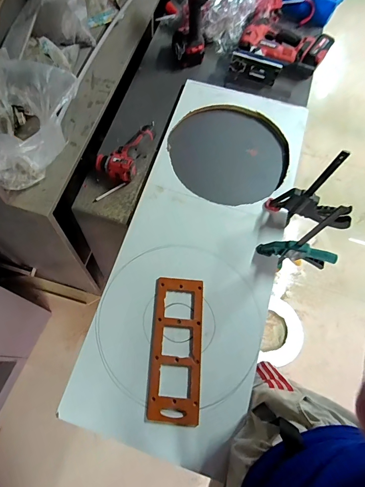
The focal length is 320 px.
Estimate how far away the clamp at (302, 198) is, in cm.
74.3
